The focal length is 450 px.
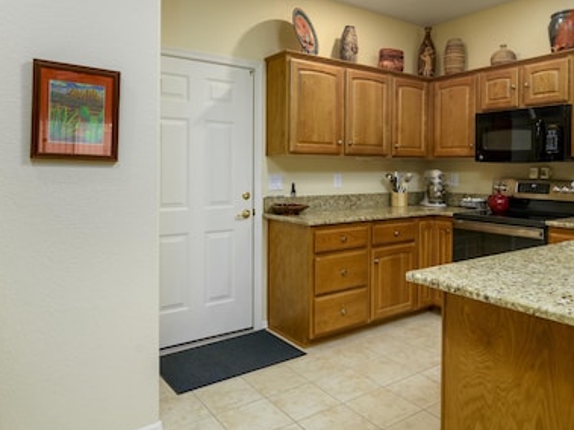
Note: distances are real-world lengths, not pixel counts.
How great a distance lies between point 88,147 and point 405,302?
263 cm

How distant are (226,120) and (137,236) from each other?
1.50 metres

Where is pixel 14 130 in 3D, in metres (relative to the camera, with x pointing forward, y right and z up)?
(1.82, -1.04, 0.33)

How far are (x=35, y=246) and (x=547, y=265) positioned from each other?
6.30ft

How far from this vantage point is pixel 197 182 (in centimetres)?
328

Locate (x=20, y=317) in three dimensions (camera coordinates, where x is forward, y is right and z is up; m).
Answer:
(1.90, -1.02, -0.39)

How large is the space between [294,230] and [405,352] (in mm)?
1127

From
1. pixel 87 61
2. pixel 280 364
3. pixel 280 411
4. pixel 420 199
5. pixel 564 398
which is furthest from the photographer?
pixel 420 199

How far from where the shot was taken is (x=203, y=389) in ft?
8.87

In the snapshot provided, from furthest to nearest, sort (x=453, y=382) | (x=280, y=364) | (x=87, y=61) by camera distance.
(x=280, y=364), (x=87, y=61), (x=453, y=382)

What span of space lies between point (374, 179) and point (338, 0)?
63.3 inches

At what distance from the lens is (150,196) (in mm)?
2108

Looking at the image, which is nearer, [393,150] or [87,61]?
[87,61]

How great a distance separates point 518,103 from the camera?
10.7ft

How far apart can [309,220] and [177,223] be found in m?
0.92

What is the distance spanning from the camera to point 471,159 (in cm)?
398

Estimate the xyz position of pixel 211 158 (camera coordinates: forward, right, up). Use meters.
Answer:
(3.32, -0.54, 0.43)

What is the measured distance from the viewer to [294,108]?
321 centimetres

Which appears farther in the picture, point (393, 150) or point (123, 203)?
point (393, 150)

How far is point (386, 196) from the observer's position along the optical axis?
417 cm

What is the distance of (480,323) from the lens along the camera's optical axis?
1413mm

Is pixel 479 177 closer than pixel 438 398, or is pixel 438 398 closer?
pixel 438 398

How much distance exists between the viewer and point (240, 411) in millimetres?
2459
